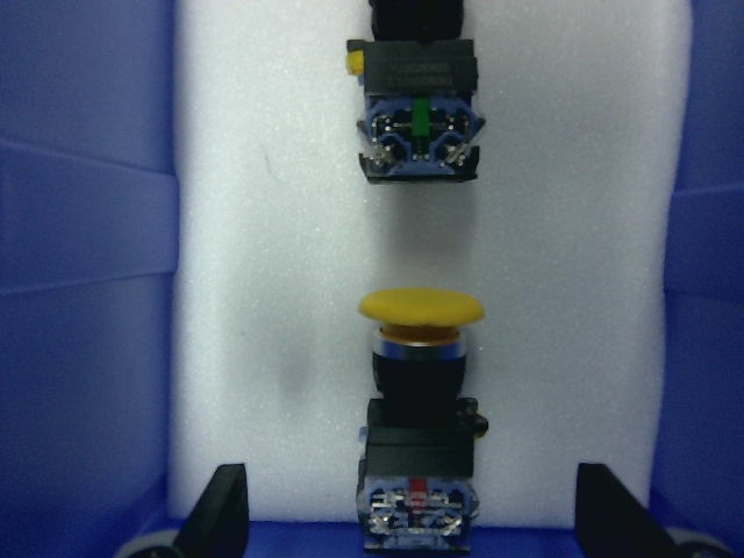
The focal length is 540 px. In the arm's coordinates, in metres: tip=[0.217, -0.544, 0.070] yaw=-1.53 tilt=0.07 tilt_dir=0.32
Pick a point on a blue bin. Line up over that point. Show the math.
Blue bin: at (88, 186)
Where the gripper would land: (416, 474)
Gap right in the picture ≈ -0.084 m
Gap up in the picture ≈ 0.084 m
Picture right, in the arm's axes = (cos(yaw), sin(yaw)) = (cos(-1.53), sin(-1.53)) = (0.041, -0.999)
Picture up, in the arm's axes = (-sin(yaw), cos(yaw)) = (0.999, 0.041)
Move = gap right × picture right + gap up × picture up = -0.084 × (0.041, -0.999) + 0.084 × (0.999, 0.041) = (0.080, 0.087) m
New position = tip + move = (0.217, -0.544) + (0.080, 0.087) = (0.297, -0.457) m
Length of the move = √(0.080² + 0.087²) = 0.118 m
Lined up before the move (within 0.02 m)? 0.118 ≥ 0.02, so no
